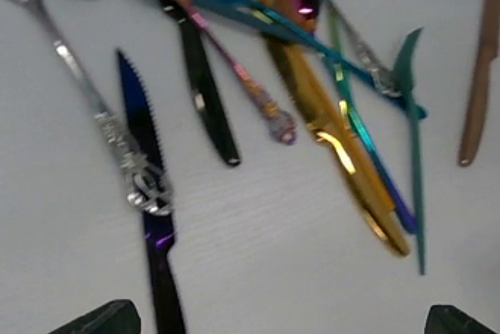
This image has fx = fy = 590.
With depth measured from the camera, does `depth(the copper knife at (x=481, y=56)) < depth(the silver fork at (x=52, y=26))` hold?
no
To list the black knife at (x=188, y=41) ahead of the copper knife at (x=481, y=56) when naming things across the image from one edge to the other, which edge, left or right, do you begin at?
left
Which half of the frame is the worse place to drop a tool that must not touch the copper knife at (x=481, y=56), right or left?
right
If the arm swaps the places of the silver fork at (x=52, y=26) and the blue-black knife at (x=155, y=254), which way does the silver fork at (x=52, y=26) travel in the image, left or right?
right
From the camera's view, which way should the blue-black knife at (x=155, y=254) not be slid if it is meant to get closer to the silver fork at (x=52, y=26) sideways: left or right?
right
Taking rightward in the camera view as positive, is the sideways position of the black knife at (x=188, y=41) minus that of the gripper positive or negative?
negative
